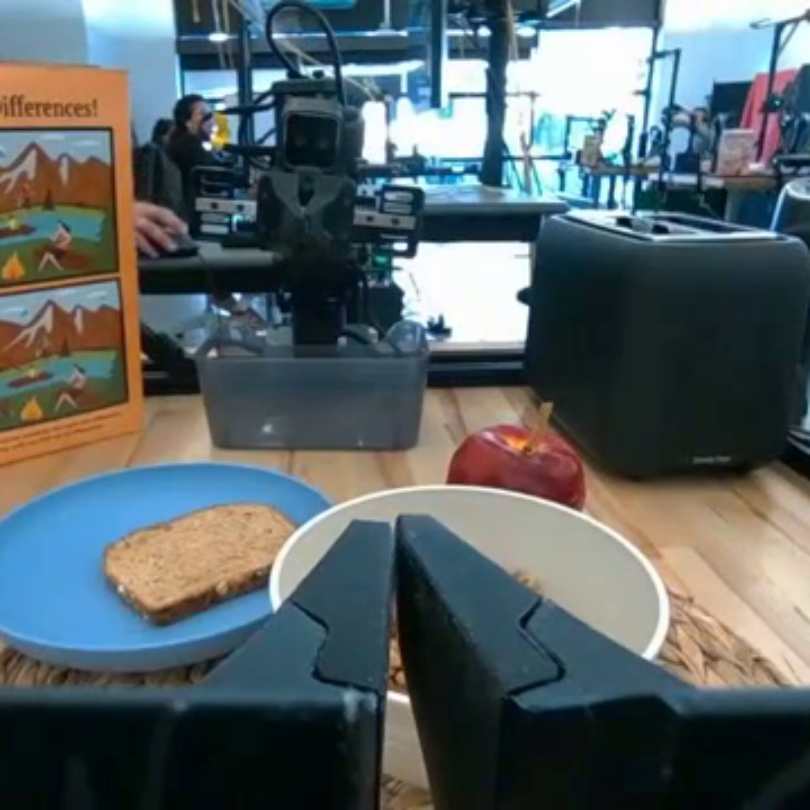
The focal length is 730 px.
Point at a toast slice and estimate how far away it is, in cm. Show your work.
Position in the image: (192, 561)
Edges: (118, 591), (289, 522)
Size in the image = sqrt((289 - 118)^2 + (591 - 522)^2) = 184 px
Physical size: about 10.5 cm
Distance from the camera = focal length * physical size / size in the image = 730 * 10.5 / 184 = 41.7 cm
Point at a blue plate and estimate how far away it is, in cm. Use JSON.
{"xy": [43, 599], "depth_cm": 38.1}
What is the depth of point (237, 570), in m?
0.389
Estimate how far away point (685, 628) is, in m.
0.369
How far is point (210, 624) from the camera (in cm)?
36.1
